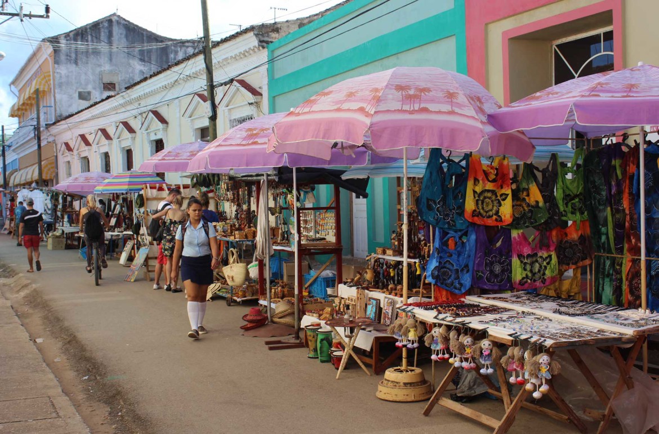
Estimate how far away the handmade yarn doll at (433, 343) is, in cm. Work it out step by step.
Endpoints: (434, 327), (436, 361)
Actual span ≈ 26.0 cm
Span in the image = √((436 − 434)² + (361 − 327)²) = 34 px
Focal length ≈ 670 px
Depth = focal length × actual span ÷ span in the image = 670 × 26.0 ÷ 34 = 512.4 cm
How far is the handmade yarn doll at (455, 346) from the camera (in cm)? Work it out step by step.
Endpoints: (453, 329), (455, 367)
Actual span ≈ 27.1 cm
Span in the image = √((455 − 453)² + (367 − 329)²) = 38 px
Depth = focal length × actual span ÷ span in the image = 670 × 27.1 ÷ 38 = 477.8 cm
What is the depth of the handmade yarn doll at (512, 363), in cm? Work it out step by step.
Endpoints: (513, 346), (513, 384)
Actual span ≈ 25.3 cm
Span in the image = 384 − 346 = 38 px
Depth = focal length × actual span ÷ span in the image = 670 × 25.3 ÷ 38 = 446.1 cm
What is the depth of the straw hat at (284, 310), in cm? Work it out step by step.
Endpoints: (274, 309), (294, 309)
Actual span ≈ 26.8 cm
Span in the image = 294 − 274 = 20 px
Depth = focal length × actual span ÷ span in the image = 670 × 26.8 ÷ 20 = 897.8 cm
